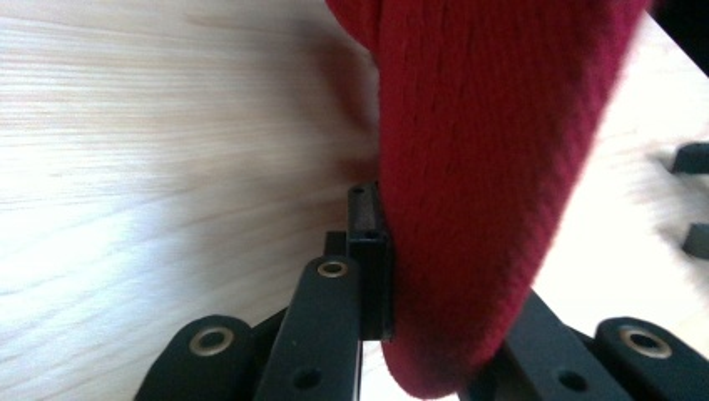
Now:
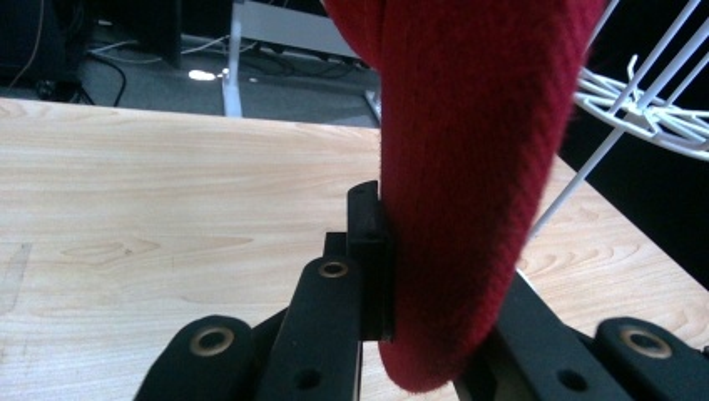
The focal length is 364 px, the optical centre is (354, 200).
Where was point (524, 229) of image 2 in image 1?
on the gripper
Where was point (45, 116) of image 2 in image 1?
out of view
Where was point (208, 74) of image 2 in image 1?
out of view
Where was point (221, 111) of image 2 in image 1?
out of view
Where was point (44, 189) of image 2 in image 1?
out of view
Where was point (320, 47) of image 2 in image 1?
out of view
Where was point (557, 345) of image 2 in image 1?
on the gripper
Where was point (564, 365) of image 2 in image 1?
on the gripper
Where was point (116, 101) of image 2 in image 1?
out of view
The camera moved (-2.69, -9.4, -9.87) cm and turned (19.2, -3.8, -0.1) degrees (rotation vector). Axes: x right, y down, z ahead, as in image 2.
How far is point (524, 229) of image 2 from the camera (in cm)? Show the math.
Same point in image 1: it moves with the camera, so can't triangulate
Estimated depth ≈ 5.4 cm
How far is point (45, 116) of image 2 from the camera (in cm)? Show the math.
Same point in image 1: out of view, so can't triangulate
Estimated depth ≈ 34.5 cm
